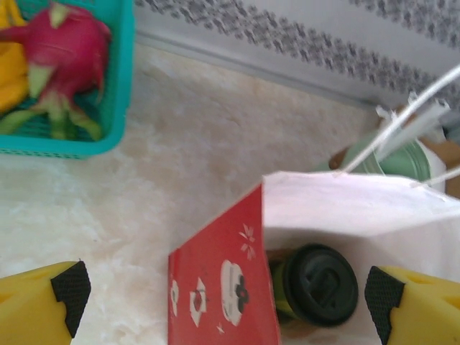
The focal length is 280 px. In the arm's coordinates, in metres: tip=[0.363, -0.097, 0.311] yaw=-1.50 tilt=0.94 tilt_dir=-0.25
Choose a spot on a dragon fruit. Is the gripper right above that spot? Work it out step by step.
Dragon fruit: pixel (61, 43)
Where the gripper would land: (131, 294)
Offset right in the picture ≈ -0.125 m
Offset up in the picture ≈ 0.263 m
Picture right, in the arm's axes = (cos(yaw), sin(yaw)) = (cos(-1.50), sin(-1.50)) = (0.071, -0.997)
Picture up, in the arm's axes = (-sin(yaw), cos(yaw)) = (0.997, 0.071)
Move = offset right × picture right + offset up × picture up = -0.125 × (0.071, -0.997) + 0.263 × (0.997, 0.071) = (0.253, 0.143) m
Goal = tip + move = (0.363, -0.097) + (0.253, 0.143) = (0.616, 0.046) m
Length of the move = √(0.253² + 0.143²) = 0.291 m
Lined up (within 0.02 m)? 0.291 ≥ 0.02, so no
